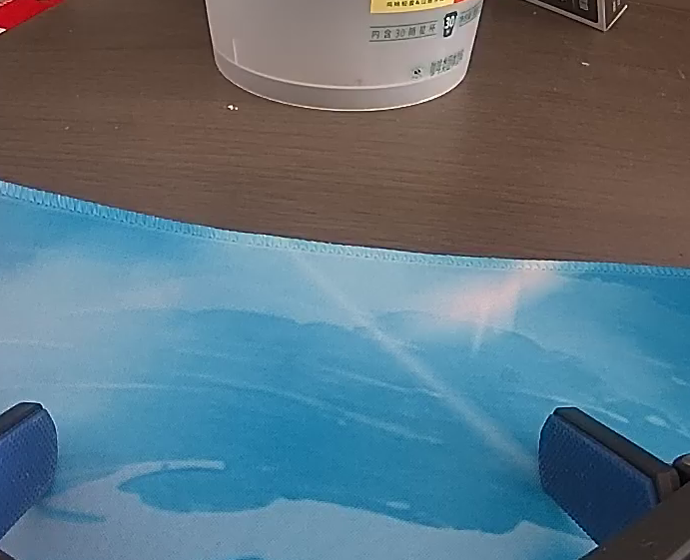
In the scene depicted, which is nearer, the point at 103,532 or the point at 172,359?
the point at 103,532

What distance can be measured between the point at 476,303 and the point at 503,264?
2.0 centimetres

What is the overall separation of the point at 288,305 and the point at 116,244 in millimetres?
51

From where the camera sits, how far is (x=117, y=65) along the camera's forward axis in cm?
30.6

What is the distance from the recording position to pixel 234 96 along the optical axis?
28.7 cm

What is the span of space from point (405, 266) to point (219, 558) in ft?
0.325

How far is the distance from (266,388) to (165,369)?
0.081ft

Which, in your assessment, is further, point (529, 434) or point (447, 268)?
point (447, 268)

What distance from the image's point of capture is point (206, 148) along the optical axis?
25.6 cm

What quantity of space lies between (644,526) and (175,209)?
0.183 m

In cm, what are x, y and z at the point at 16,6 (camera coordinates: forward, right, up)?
(36.0, -17.9, 14.9)

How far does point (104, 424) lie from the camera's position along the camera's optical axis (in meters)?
0.160

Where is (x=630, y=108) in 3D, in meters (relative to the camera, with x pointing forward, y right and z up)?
(0.297, 0.123, 0.072)

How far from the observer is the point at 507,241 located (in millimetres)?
222

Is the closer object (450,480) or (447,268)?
(450,480)

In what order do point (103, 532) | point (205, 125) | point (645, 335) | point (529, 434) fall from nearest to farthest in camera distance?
point (103, 532) < point (529, 434) < point (645, 335) < point (205, 125)

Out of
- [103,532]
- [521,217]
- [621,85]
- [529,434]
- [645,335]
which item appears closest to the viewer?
[103,532]

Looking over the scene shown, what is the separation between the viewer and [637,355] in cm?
18.5

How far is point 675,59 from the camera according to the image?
34.3 cm

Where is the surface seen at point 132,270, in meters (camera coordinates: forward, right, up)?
(0.193, -0.057, 0.002)

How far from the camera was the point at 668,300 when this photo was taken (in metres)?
0.201

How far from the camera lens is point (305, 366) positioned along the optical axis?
17.7 centimetres

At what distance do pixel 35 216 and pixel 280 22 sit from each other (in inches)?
4.65
